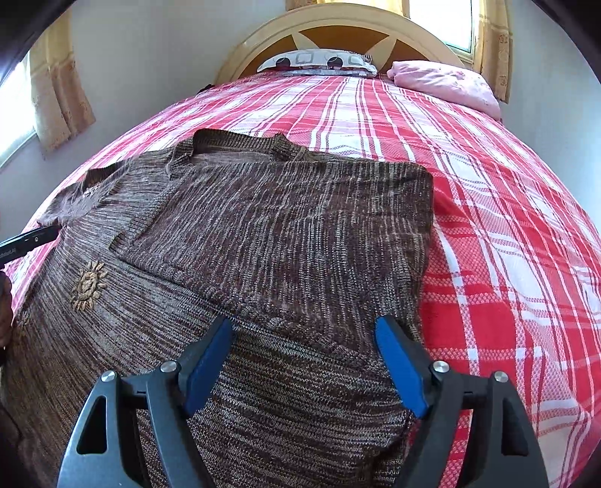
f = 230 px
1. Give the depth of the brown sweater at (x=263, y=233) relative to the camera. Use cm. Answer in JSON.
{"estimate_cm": 14.6}
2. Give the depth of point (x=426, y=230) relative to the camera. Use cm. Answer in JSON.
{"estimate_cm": 13.6}
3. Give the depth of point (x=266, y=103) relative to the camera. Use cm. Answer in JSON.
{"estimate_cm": 46.4}
